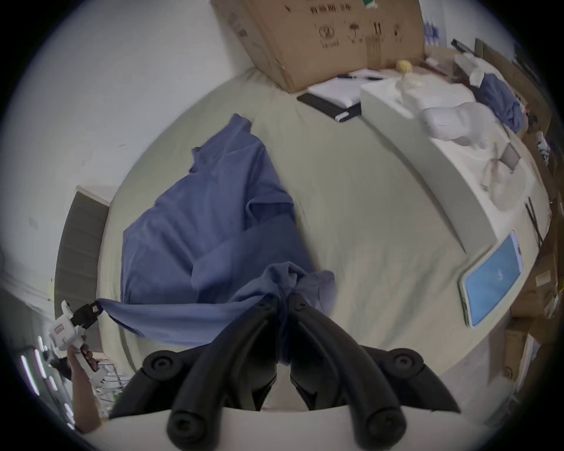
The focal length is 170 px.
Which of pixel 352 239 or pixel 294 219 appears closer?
pixel 352 239

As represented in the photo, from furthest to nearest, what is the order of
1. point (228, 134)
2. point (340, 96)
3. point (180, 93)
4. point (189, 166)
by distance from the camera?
point (180, 93) → point (189, 166) → point (228, 134) → point (340, 96)

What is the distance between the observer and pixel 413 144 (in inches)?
6.13

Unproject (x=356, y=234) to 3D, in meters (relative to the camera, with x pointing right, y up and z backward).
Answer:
(0.087, -0.010, -0.183)

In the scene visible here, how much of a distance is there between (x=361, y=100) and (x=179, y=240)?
1.307 feet

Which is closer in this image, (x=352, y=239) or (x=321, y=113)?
(x=352, y=239)

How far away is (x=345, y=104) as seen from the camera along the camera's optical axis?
237mm

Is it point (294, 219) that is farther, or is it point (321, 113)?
point (321, 113)

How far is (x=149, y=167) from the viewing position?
1.859 feet

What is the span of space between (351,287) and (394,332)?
7.4 cm

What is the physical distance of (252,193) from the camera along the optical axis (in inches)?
9.63

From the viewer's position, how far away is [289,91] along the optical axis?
1.126 feet

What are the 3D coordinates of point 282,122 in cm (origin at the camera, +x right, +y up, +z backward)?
(0.2, 21.3, -30.2)

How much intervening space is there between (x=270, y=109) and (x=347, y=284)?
0.402 metres

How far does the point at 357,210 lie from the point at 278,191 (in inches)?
4.41

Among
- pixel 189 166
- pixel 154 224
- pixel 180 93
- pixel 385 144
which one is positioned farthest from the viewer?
pixel 180 93

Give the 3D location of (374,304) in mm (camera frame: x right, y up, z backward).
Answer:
(100, -85, -150)

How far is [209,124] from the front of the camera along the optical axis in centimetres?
43.7

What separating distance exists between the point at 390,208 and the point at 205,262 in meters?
0.257

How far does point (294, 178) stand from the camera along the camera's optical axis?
24.0 centimetres

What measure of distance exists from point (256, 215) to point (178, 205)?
0.197 m

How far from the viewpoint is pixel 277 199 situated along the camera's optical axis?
0.227 m

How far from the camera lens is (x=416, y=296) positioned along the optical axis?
133 mm
